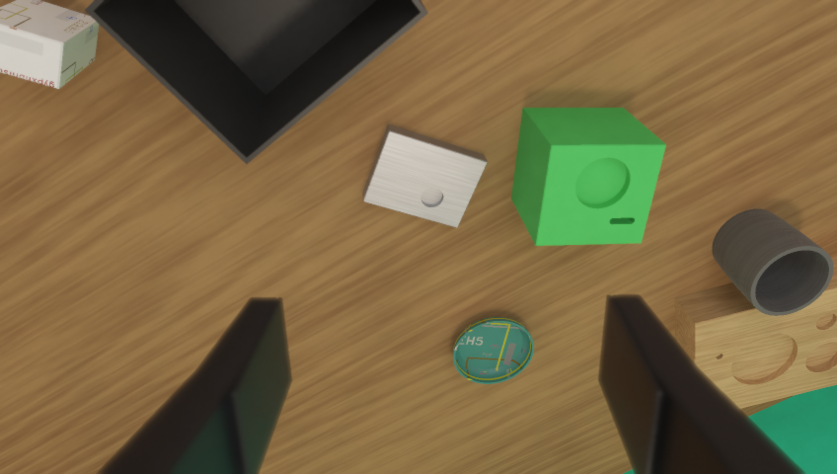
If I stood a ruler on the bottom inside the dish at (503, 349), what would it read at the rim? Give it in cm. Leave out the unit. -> 1.0
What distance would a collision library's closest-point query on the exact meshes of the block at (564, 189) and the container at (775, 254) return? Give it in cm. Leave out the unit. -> 9.2
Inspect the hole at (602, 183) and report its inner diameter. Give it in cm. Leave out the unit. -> 3.1
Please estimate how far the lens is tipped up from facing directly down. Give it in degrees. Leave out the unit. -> 31
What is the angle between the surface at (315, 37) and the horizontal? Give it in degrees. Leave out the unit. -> 0
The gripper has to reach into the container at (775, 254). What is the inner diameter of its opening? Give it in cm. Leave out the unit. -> 4.9
